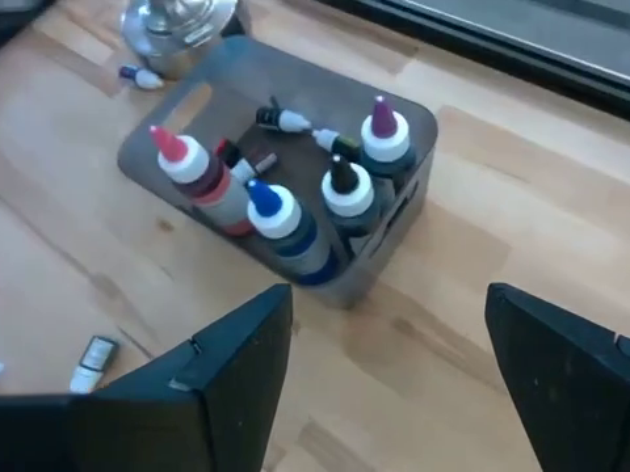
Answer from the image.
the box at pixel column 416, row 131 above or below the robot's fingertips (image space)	above
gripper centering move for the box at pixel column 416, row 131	2.4 cm to the right / 2.2 cm up
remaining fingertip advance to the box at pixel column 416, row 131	17.1 cm
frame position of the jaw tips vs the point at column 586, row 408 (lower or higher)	higher
